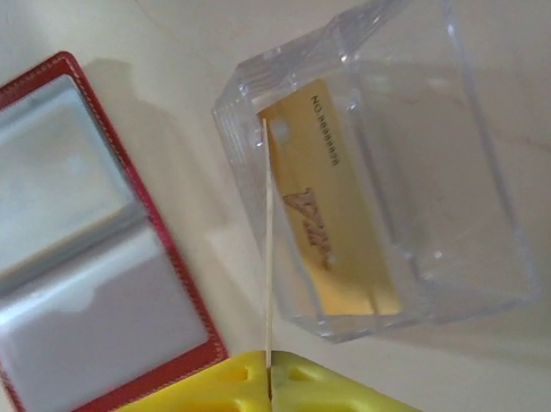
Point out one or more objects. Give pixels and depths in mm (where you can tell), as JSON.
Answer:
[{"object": "clear plastic box", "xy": [448, 148]}, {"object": "thin credit card", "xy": [266, 251]}, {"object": "tan credit card", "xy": [329, 211], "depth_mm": 160}, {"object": "holder", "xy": [75, 251], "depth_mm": 196}]

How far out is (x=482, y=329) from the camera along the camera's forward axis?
0.197 meters

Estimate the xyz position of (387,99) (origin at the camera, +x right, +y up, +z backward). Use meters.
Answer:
(0.048, 0.046, -0.194)

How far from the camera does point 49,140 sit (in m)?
0.191

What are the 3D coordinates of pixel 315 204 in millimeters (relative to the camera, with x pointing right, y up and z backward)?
(15, 1, -162)

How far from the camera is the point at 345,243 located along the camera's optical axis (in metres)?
0.160

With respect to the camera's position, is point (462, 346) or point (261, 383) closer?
point (261, 383)

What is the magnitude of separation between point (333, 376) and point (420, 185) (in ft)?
0.440

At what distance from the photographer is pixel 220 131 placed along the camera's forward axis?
0.198 meters

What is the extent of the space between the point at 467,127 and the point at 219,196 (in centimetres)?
11.2

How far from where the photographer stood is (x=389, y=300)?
0.159 metres

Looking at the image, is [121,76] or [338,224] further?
[121,76]

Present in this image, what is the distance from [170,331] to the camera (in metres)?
0.196

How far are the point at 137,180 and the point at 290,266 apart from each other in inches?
3.11

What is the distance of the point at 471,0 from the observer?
19.1 centimetres

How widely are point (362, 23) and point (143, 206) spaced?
0.124 m

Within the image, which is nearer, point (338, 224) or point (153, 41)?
point (338, 224)

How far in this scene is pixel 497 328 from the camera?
0.196 metres
